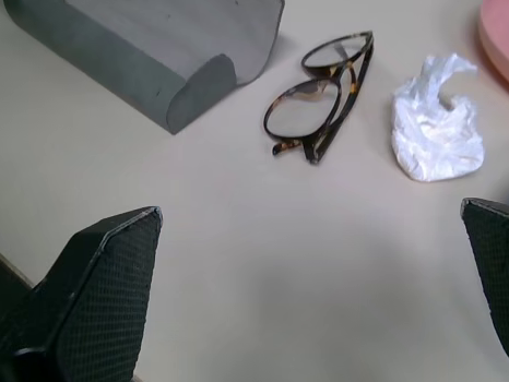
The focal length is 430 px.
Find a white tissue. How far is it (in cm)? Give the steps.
Position in the image: (437, 141)
Opposite edges: (392, 121), (475, 114)
Apparent size = sqrt((475 - 392)^2 + (121 - 114)^2) = 83 px
Real size: about 4.9 cm
Distance from the camera = focal length * real size / apparent size = 430 * 4.9 / 83 = 25.4 cm
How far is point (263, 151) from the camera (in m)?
0.257
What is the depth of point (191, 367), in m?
0.179
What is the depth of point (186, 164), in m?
0.245
